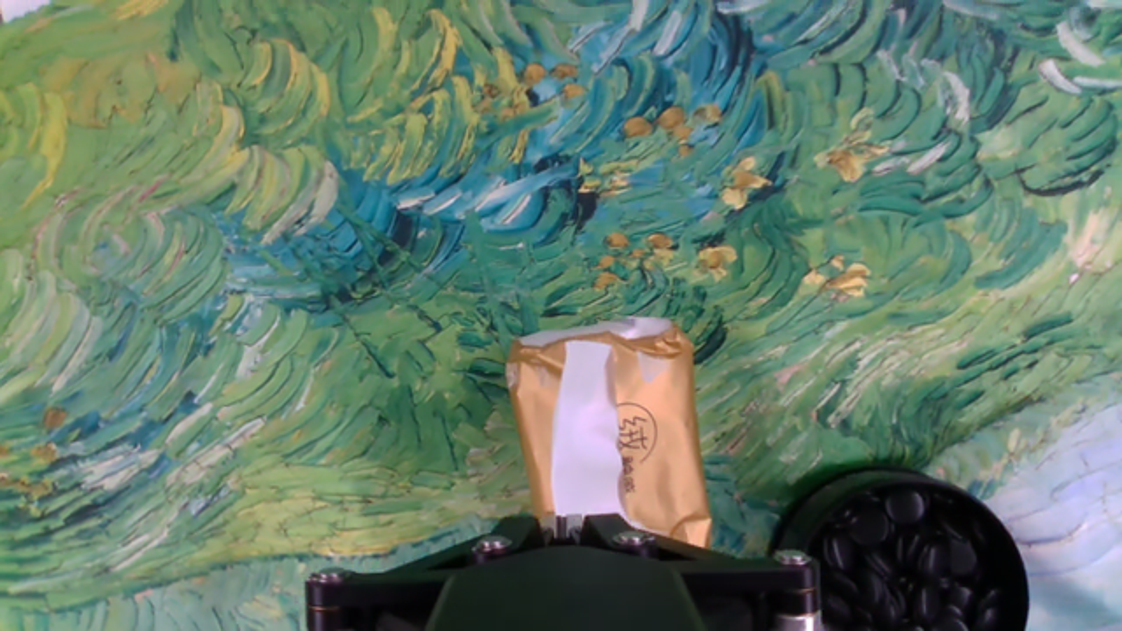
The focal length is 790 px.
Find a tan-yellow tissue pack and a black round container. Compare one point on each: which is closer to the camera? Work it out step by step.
Tan-yellow tissue pack: at (598, 377), depth ≈ 36.9 cm
Black round container: at (908, 542), depth ≈ 42.0 cm
Comparison: 36.9 < 42.0
Closer: tan-yellow tissue pack
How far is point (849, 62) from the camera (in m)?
0.46
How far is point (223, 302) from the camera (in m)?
0.45
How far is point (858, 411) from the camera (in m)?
0.46
